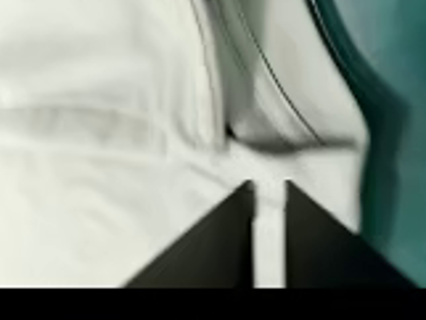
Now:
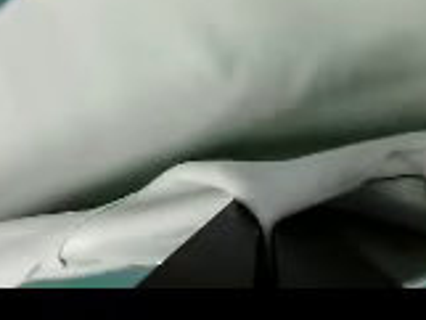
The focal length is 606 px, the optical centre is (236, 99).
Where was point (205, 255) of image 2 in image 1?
on the gripper
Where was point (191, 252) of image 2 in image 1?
on the gripper
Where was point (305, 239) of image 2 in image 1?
on the gripper
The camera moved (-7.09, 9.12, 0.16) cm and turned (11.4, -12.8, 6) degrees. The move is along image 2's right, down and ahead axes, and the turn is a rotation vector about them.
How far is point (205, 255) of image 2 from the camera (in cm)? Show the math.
Same point in image 1: it moves with the camera, so can't triangulate
Depth by eye ≈ 11.9 cm
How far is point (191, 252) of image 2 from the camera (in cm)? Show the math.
Same point in image 1: it moves with the camera, so can't triangulate
Depth by eye ≈ 12.0 cm
